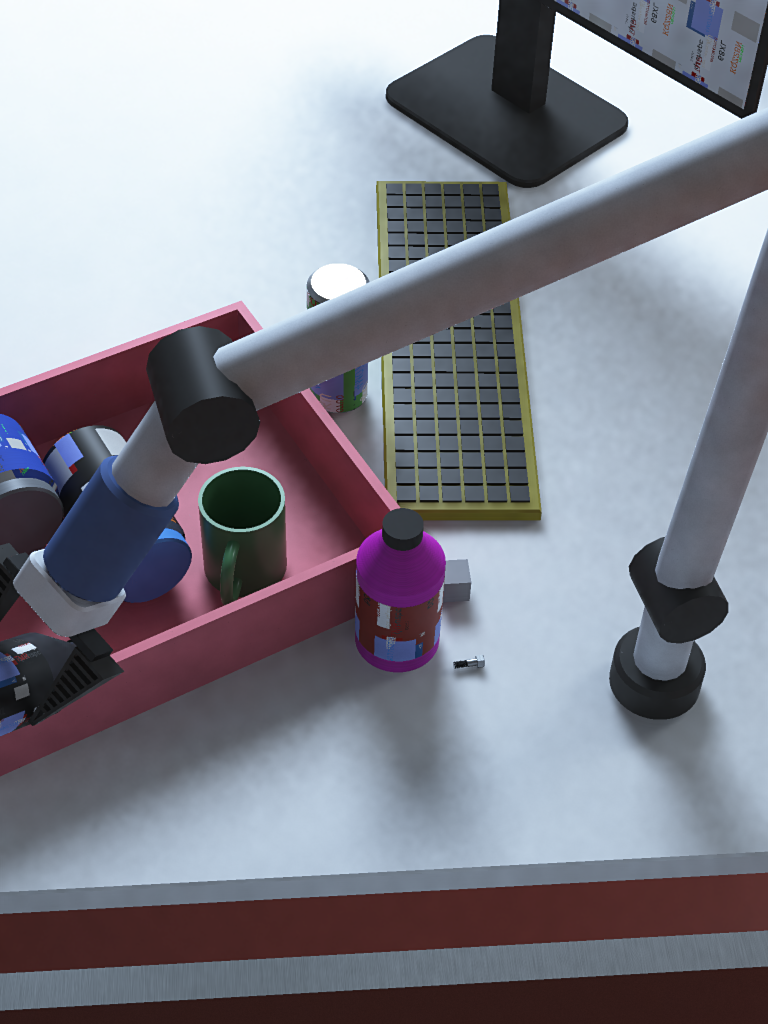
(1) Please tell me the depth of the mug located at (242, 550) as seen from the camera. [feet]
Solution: 4.3
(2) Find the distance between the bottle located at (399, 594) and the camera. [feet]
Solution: 4.1
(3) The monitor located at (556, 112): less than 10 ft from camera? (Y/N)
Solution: Y
